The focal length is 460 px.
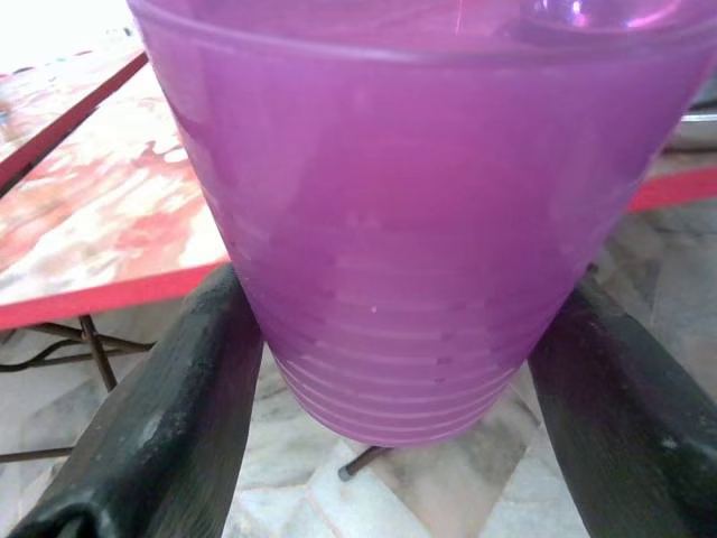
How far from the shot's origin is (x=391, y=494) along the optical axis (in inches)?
31.30

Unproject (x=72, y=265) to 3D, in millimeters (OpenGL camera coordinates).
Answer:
(-164, 0, -258)

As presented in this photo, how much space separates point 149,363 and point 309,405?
0.036 m

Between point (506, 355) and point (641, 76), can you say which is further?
point (506, 355)

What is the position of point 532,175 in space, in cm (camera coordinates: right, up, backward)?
(2.0, 1.0, -5.2)

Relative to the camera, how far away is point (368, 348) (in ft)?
0.215

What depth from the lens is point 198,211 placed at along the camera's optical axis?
0.269 meters

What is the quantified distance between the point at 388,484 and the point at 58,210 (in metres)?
0.703

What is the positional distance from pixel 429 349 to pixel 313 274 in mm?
21

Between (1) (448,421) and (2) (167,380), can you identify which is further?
(1) (448,421)

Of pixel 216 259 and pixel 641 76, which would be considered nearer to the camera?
pixel 641 76

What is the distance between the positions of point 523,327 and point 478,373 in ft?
0.036

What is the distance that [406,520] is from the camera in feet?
2.486

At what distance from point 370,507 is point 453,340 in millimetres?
832

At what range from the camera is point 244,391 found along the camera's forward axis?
0.076 meters

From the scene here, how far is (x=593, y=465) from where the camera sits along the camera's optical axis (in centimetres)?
6.7

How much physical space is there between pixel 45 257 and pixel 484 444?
0.768 meters

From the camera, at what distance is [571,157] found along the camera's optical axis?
5.2 centimetres

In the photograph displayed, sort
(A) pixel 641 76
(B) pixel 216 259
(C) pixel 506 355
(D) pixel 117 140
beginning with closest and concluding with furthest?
1. (A) pixel 641 76
2. (C) pixel 506 355
3. (B) pixel 216 259
4. (D) pixel 117 140

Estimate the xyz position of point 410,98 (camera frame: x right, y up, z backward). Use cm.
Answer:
(0.5, 1.7, -4.6)

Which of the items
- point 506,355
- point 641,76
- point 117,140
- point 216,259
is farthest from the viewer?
point 117,140

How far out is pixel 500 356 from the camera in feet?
0.236

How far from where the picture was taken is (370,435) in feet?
0.290
